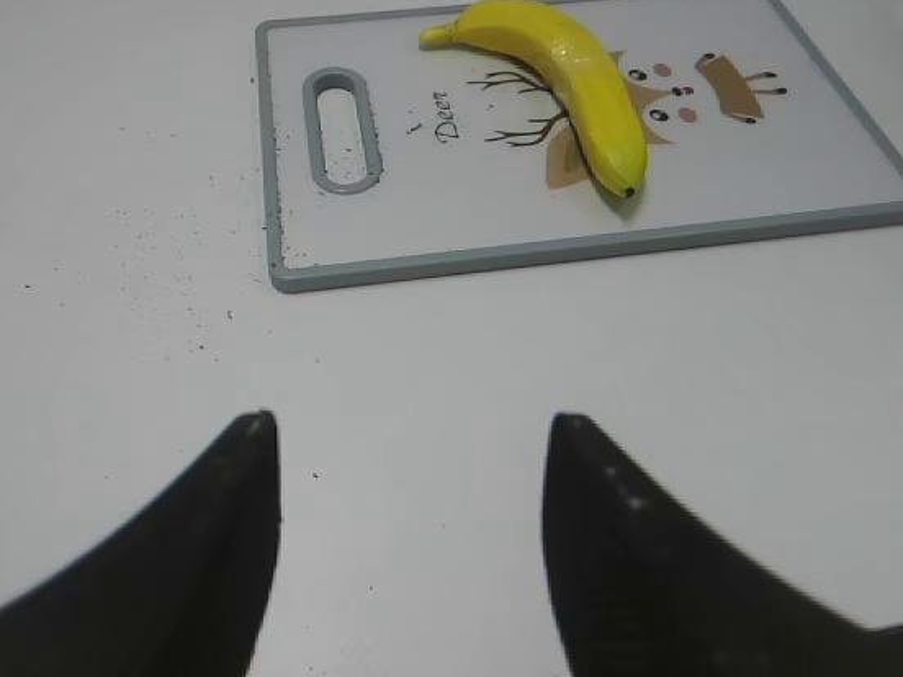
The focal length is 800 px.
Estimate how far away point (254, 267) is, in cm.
42.5
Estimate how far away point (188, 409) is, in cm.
37.3
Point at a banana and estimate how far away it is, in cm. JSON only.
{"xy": [525, 30], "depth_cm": 48.9}
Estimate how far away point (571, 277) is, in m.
0.413
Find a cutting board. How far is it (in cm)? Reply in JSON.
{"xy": [416, 162], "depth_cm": 46.4}
